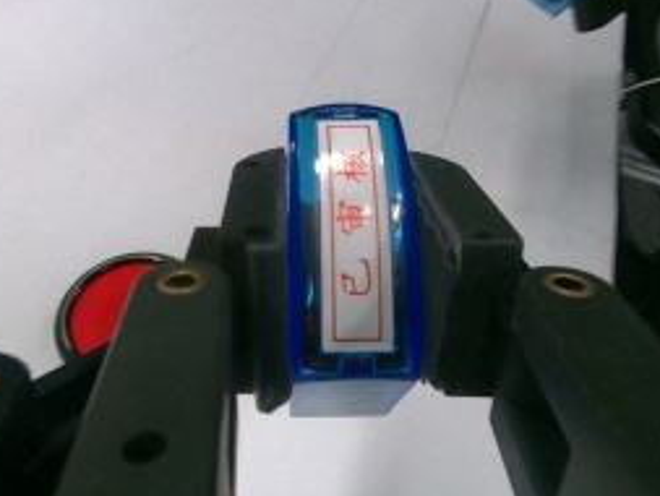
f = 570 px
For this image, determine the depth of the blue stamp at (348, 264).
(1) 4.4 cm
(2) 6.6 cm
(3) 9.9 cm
3
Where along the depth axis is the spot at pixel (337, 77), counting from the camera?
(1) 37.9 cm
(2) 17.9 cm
1
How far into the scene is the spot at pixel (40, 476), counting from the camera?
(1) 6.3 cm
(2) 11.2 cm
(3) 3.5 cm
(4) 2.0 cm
1
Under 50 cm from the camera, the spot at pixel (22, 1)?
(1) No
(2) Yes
2
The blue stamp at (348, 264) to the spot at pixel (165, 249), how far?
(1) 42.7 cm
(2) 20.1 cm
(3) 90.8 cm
2
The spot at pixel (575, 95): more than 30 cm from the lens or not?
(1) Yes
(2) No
1
